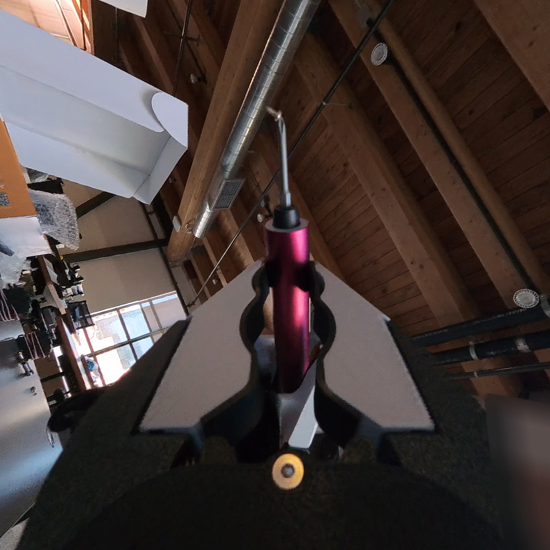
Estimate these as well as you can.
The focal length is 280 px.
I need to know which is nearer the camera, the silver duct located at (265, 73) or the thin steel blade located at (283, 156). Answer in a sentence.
Looking at the silver duct located at (265, 73) and the thin steel blade located at (283, 156), what sits nearer the lens is the thin steel blade.
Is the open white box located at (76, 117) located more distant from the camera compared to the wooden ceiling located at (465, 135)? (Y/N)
N
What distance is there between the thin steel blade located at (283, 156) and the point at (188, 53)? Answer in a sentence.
The distance of the thin steel blade located at (283, 156) from the point at (188, 53) is about 6.13 m.
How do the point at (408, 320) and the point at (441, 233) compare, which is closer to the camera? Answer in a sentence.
Of the point at (441, 233) and the point at (408, 320), the one nearer the lens is the point at (441, 233).
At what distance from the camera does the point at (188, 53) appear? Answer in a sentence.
The point at (188, 53) sits 4.93 m from the camera.
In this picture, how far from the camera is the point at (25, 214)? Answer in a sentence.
The estimated depth of the point at (25, 214) from the camera is 0.40 m.
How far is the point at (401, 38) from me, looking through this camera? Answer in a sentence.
The distance between the camera and the point at (401, 38) comes out to 2.37 m.
